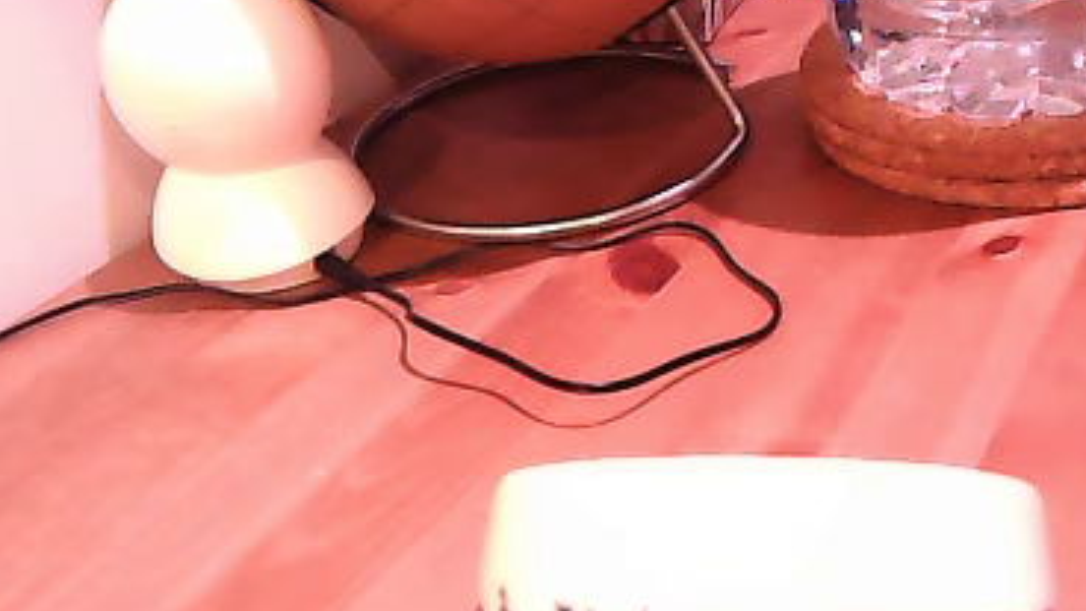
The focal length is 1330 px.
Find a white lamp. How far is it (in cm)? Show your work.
Pixel: (213, 51)
Edge pixels: (144, 148), (327, 91)
Apparent size = √((327 - 144)² + (148 - 91)²) = 192 px
Physical size ≈ 7.0 cm
Distance from the camera = focal length · physical size / apparent size = 1330 · 7.0 / 192 = 48.5 cm
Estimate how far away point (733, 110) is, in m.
0.596
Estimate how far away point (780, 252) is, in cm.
52.5
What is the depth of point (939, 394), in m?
0.439
